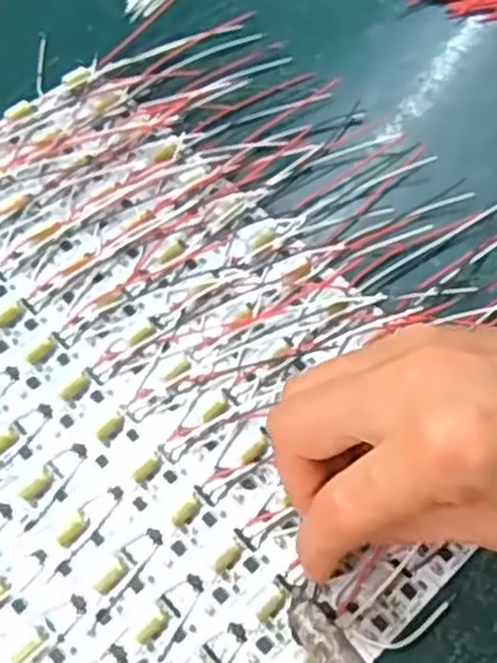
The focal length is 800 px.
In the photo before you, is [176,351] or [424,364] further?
[176,351]

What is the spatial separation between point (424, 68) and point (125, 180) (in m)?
0.167

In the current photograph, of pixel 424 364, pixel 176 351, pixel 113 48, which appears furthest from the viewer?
pixel 113 48

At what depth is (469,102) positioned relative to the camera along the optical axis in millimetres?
400

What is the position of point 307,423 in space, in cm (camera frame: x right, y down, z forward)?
(1.8, 2.8, 24.8)

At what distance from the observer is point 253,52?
0.406 metres

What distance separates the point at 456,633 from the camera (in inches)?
11.07

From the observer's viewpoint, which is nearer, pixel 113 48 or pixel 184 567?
pixel 184 567

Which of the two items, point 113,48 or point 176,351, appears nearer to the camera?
point 176,351

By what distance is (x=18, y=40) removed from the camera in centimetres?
41.6

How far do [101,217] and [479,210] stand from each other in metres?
0.172

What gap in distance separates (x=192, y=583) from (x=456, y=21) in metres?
0.322

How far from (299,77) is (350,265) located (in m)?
0.114

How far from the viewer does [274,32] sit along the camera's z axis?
0.417 metres

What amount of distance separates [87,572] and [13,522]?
34 millimetres

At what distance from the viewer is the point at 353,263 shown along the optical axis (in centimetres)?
35.2

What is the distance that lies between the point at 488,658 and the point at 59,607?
0.150 meters

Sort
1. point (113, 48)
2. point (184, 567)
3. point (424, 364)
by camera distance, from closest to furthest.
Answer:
point (424, 364) → point (184, 567) → point (113, 48)

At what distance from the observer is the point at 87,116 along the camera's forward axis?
1.255 feet

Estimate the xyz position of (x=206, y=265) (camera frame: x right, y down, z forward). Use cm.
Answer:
(-1.9, -2.9, 34.9)

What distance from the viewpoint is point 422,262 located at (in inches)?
13.98

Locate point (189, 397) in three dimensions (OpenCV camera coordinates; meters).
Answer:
(-0.024, 0.026, 0.320)

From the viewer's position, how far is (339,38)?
16.53 inches
